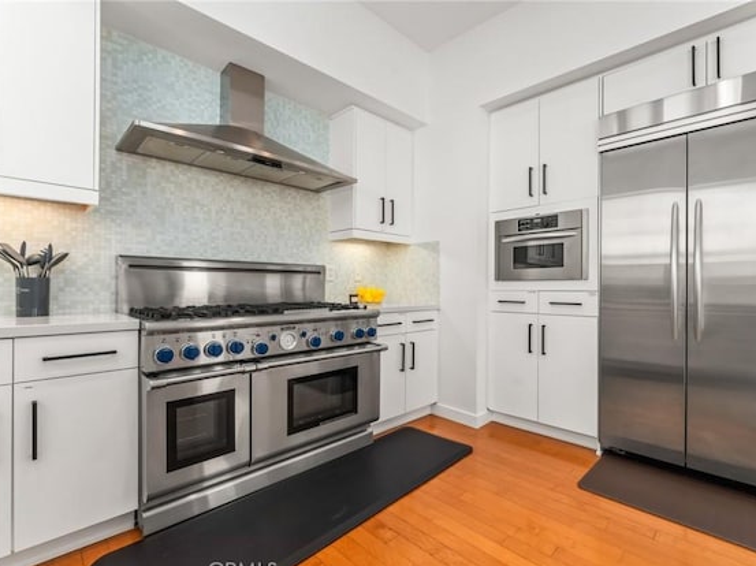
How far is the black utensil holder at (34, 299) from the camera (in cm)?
183.0
